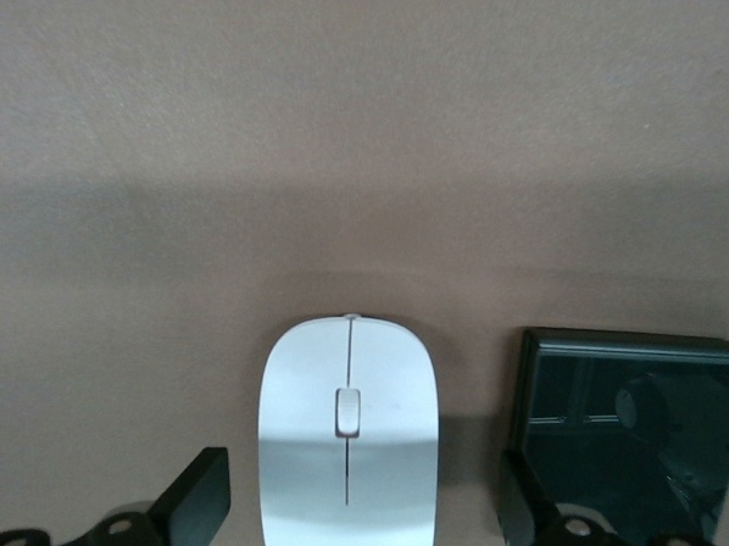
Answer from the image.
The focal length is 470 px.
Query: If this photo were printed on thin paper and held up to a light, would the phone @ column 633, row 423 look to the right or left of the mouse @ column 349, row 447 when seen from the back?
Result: left
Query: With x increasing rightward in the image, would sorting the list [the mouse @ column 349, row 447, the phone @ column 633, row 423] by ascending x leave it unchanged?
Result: yes
